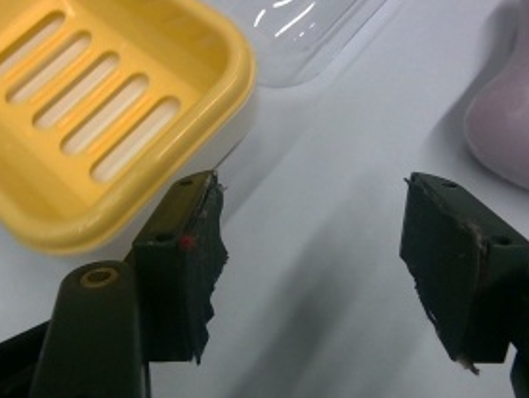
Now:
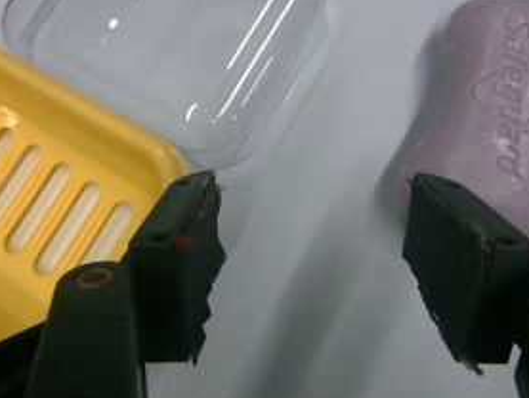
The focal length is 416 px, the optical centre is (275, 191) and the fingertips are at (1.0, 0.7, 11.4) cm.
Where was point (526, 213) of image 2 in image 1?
out of view
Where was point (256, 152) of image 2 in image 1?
[315, 78]
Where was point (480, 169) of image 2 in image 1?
out of view
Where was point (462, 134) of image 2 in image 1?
out of view
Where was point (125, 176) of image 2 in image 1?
[178, 72]
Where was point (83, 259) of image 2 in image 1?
[115, 148]
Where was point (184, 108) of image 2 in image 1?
[254, 12]
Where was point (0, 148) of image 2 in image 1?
[49, 30]
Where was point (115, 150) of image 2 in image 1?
[176, 39]
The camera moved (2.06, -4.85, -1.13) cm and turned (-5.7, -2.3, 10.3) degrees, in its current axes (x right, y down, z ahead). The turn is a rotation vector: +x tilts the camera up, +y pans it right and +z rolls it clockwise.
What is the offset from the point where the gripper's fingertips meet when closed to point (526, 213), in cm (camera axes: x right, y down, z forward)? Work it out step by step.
Same point in image 1: out of view, so can't triangulate
Depth by eye ≈ 12.7 cm
Right of the camera = (x − centre x) × depth / focal length = (526 − 275) × 12.7 / 416 = 7.7 cm
Down from the camera = (y − centre y) × depth / focal length = (213 − 191) × 12.7 / 416 = 0.7 cm
From the fingertips = (right, down, depth) − fingertips = (7.7, 0.7, 12.7) − (1.0, 0.7, 11.4) = (6.7, 0.0, 1.3) cm
Between the fingers? no
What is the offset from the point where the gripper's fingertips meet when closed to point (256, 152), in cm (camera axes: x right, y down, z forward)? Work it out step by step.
Same point in image 1: (315, 78)
Lens distortion: small
Corrected for the turn = (315, 78) rotated by (5.7, 2.3, -10.3) degrees = (308, 25)
Disparity in y = 25 − 152 = -127 px
Pixels from centre = 25 − 191 = -166 px
Depth = (focal length × move down − pixels from centre × move ahead) / disparity = (416 × (-4.85) − (-166) × (-1.13)) / (-127) = (-2017.6 − 187.58) / (-127) = -2205.18 / (-127) = 17.4 cm
Right of the camera = (x − centre x) × depth / focal length = (256 − 275) × 17.4 / 416 = -0.8 cm
Down from the camera = (y − centre y) × depth / focal length = (152 − 191) × 17.4 / 416 = -1.6 cm
From the fingertips = (right, down, depth) − fingertips = (-0.8, -1.6, 17.4) − (1.0, 0.7, 11.4) = (-1.8, -2.3, 6.0) cm
Between the fingers? no
